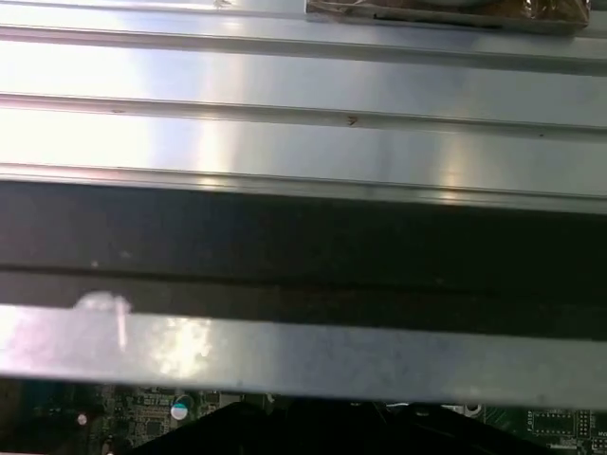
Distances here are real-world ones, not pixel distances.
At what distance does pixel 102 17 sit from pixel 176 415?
0.226 metres

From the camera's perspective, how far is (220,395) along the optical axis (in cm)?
18.2

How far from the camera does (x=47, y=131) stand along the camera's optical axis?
0.213 meters

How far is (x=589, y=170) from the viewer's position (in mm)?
214

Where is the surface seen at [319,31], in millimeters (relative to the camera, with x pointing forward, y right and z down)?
(219, 9, -118)

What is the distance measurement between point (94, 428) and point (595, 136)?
12.35 inches

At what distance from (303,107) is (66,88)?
0.139 meters

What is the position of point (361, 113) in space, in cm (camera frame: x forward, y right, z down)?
(21.9, 3.4, -6.9)

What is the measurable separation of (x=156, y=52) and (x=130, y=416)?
19.9 centimetres

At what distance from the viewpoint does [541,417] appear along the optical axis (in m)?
0.182

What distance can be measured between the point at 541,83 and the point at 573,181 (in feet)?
0.197

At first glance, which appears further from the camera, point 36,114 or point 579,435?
point 36,114

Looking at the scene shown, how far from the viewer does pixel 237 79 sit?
8.61 inches

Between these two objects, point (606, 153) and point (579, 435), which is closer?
point (579, 435)

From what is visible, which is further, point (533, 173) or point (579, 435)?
point (533, 173)

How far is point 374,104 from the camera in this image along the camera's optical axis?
0.218 meters

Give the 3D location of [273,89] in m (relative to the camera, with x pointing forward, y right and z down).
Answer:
(0.218, -0.017, -0.083)

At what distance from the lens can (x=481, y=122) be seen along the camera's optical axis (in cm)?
21.7

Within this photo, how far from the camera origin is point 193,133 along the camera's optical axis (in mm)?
217

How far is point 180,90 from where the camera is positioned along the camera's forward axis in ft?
0.716

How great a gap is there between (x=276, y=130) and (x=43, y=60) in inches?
5.63
